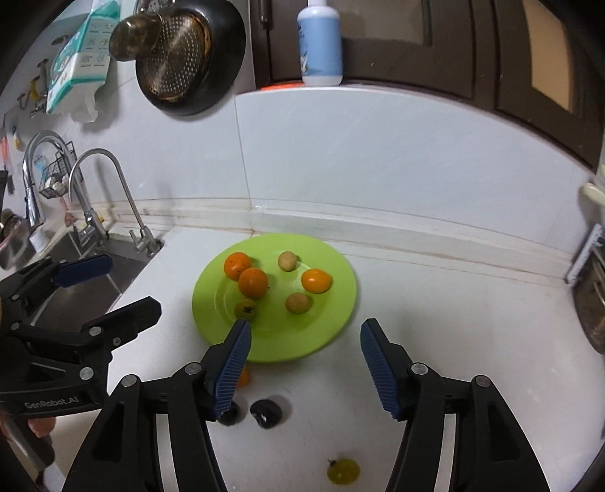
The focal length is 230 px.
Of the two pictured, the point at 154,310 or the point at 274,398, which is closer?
the point at 154,310

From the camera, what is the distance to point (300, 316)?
0.27m

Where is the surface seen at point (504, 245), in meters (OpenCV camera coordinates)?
(0.350, -0.026, 0.297)

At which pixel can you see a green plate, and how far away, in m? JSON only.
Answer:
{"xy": [337, 318], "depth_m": 0.255}

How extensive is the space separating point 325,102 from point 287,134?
73mm

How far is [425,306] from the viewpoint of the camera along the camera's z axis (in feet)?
0.91

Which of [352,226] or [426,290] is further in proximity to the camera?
[352,226]

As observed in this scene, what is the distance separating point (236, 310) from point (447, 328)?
264 mm

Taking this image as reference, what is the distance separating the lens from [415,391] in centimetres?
6.5

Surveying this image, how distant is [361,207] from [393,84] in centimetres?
20.9

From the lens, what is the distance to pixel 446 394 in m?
0.06

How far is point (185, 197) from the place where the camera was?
424mm

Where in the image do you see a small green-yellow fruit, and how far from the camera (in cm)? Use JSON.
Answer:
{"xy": [246, 309], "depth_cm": 25.7}

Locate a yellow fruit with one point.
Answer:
[342,470]

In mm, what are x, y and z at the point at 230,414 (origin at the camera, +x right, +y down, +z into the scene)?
(-71, 144, 175)

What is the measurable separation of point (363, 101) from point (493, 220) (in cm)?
27.6

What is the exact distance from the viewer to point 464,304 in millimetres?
274

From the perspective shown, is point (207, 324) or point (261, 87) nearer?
point (207, 324)

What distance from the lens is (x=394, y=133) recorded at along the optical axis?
0.26 metres

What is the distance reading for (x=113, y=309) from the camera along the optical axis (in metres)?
0.29
